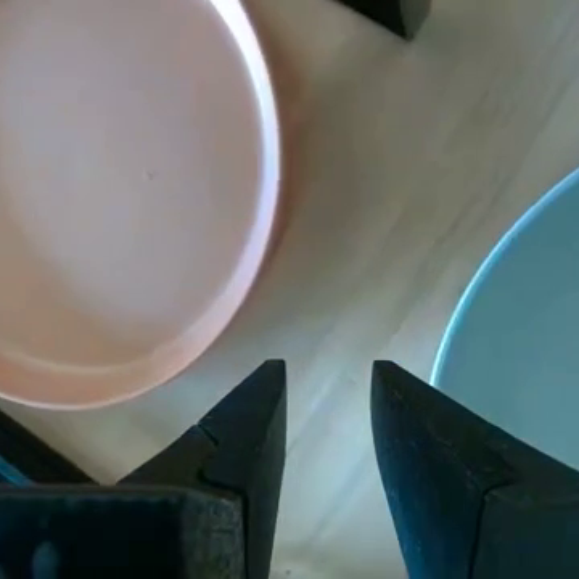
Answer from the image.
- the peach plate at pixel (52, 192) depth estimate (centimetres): 21
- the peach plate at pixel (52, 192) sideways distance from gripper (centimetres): left: 10
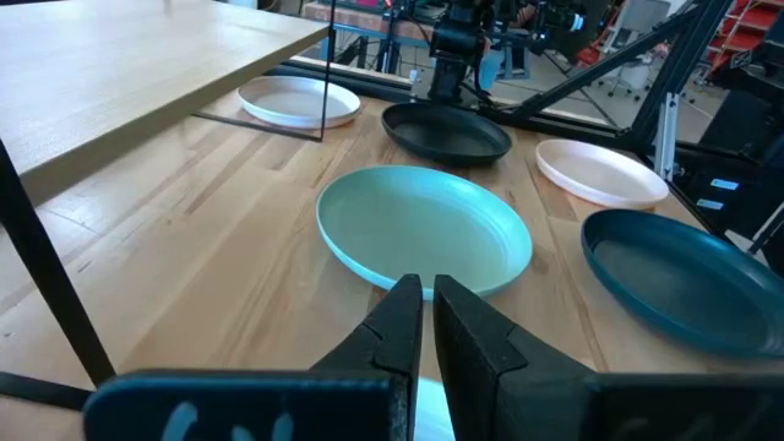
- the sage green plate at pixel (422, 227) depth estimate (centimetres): 39
